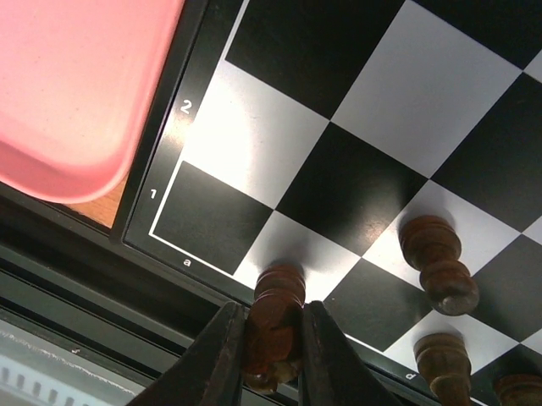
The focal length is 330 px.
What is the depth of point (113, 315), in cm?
16.8
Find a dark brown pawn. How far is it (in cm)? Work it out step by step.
Pixel: (429, 241)
Opposite edges: (416, 218), (464, 313)
Span in the image = √((464 − 416)² + (313 − 218)²) = 106 px
True span ≈ 2.9 cm
Distance = focal length × true span ÷ span in the image = 330 × 2.9 ÷ 106 = 9.0 cm
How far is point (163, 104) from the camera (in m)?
0.094
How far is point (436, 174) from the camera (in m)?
0.089
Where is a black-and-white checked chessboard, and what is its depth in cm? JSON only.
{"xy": [351, 118], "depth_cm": 8.6}
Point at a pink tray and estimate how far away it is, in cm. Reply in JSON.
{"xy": [81, 61], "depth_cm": 10.4}
